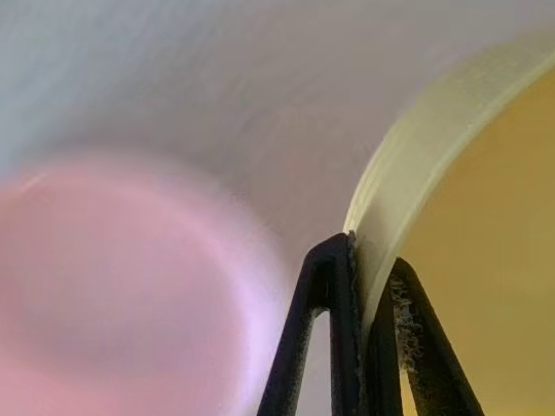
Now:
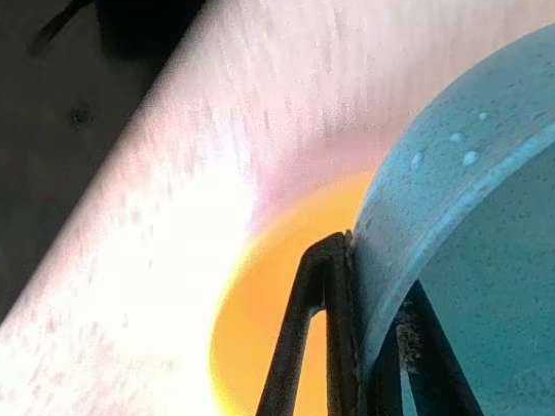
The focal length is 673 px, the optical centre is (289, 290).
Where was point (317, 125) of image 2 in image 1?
[88, 130]
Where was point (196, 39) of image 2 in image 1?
out of view
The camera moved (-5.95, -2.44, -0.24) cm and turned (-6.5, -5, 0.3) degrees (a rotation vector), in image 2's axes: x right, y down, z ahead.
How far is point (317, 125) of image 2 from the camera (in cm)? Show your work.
In image 1: (88, 130)
Lens distortion: small
Corrected for the turn = (88, 130) rotated by (6.5, 5, -0.3) degrees = (144, 52)
Disparity in x = 144 - 317 = -173 px
Pixels from centre = 144 - 289 = -145 px
Depth = (focal length * move right - pixels from centre * move ahead) / disparity = (673 * (-5.95) - (-145) * (-0.24)) / (-173) = (-4004.35 - 34.8) / (-173) = -4039.15 / (-173) = 23.3 cm
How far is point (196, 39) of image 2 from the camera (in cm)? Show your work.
In image 1: out of view, so can't triangulate
Depth by eye ≈ 20.8 cm
